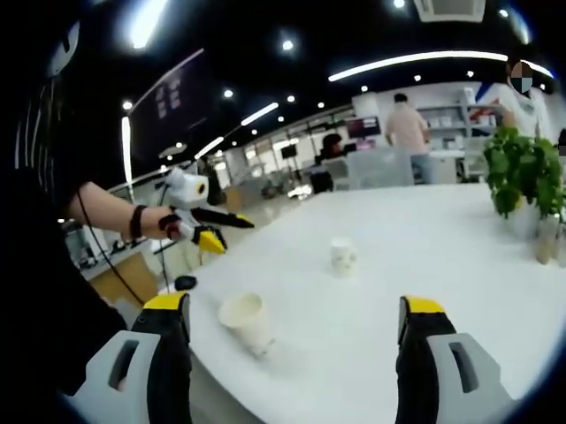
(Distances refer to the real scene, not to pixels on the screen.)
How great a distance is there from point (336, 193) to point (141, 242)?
199.3 centimetres

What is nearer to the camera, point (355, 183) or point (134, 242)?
point (355, 183)

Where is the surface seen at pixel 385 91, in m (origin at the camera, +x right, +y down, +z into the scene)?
(2.499, -3.370, 3.813)

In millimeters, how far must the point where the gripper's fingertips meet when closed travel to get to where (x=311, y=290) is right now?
297

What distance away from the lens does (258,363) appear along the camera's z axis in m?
0.235

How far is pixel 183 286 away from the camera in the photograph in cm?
50.7

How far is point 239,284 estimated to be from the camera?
492mm

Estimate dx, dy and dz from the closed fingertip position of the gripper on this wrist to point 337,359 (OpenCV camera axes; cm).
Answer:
(5.6, 16.1, 8.9)

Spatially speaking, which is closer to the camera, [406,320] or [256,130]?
[406,320]

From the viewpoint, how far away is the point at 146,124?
0.600 m

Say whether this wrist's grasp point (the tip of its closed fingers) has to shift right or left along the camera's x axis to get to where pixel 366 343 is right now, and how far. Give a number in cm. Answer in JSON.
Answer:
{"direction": "right", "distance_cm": 10.4}

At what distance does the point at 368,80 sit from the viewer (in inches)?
144.34

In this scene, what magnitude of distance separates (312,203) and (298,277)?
74.6cm

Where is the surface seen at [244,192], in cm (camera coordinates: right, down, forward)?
(-134.5, -65.6, 509.9)

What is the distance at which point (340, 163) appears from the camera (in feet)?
6.964

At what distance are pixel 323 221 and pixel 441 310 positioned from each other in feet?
2.436

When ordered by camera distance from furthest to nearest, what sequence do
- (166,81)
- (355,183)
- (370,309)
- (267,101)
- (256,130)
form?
(256,130) > (267,101) > (355,183) > (166,81) > (370,309)

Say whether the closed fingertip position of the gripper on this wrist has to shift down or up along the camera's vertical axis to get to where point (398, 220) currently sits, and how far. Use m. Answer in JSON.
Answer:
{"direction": "up", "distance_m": 0.038}

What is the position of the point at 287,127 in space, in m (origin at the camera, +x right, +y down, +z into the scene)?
(-0.148, -2.630, 5.181)

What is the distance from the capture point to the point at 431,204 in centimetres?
63.7

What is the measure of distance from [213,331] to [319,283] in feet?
0.877

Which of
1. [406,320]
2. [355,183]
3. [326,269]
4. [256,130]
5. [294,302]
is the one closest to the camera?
[406,320]

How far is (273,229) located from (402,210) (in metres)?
0.579

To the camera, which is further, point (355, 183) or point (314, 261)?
point (355, 183)

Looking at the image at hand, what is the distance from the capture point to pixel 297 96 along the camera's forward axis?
415.8cm

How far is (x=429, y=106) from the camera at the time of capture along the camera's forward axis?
3149 millimetres

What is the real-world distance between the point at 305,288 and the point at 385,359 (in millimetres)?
253
